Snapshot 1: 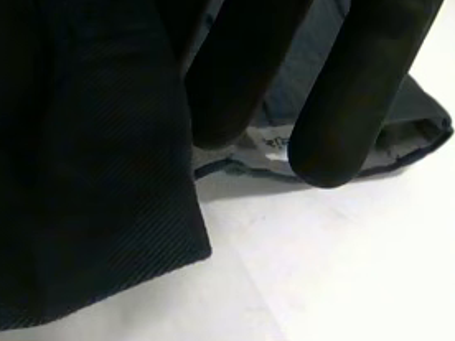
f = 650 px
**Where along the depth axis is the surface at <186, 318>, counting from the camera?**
20.7 centimeters

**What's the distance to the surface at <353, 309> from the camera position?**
26.5 centimeters

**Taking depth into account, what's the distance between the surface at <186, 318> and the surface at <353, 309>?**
8.5 centimeters

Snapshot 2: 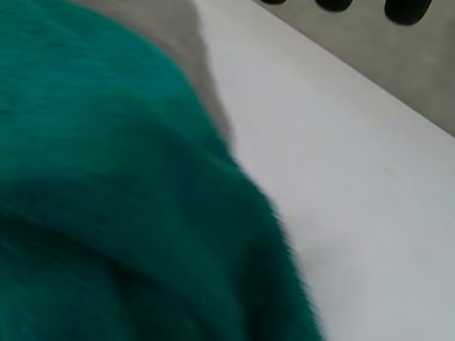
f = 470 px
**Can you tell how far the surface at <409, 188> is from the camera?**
44.1 centimeters

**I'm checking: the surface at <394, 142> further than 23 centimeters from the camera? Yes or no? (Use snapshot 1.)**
yes

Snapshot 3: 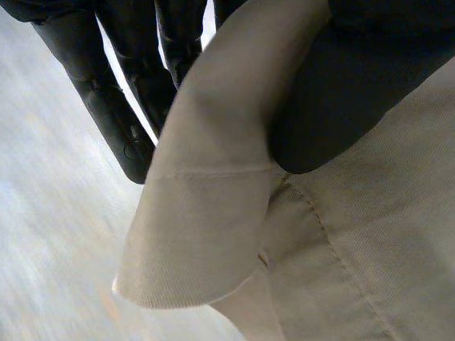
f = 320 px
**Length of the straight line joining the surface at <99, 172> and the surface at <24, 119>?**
27.1 centimeters

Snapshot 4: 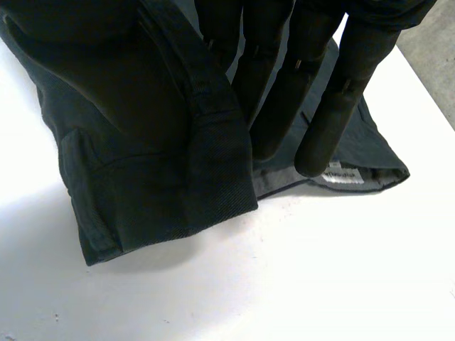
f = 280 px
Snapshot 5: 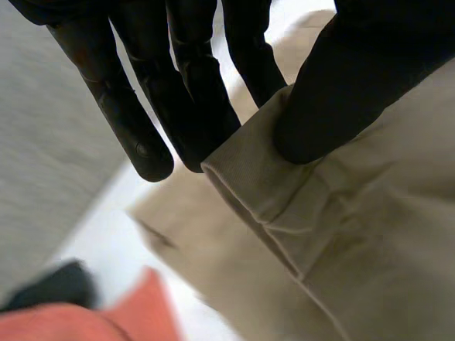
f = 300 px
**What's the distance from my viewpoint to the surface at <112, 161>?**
73.0 centimeters

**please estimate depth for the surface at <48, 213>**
64.6 centimeters

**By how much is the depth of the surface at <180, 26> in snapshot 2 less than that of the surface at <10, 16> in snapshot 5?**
8.8 centimeters

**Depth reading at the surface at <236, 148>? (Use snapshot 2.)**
36.4 centimeters

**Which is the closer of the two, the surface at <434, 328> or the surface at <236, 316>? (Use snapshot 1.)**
the surface at <236, 316>

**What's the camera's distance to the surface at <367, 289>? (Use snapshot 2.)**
29.1 centimeters

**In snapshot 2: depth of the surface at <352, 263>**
30.6 centimeters

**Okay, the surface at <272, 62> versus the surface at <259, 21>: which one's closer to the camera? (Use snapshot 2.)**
the surface at <272, 62>

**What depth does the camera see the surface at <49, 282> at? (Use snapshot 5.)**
40.3 centimeters

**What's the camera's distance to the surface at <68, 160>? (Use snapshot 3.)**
76.4 centimeters

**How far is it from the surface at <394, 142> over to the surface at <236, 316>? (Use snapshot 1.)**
14.5 centimeters

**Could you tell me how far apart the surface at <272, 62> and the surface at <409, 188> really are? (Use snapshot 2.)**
22.7 centimeters

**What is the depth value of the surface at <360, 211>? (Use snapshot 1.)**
30.1 centimeters

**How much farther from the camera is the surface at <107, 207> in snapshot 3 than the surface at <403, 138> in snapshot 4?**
30.0 centimeters

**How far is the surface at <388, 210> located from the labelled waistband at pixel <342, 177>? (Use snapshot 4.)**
8.2 centimeters

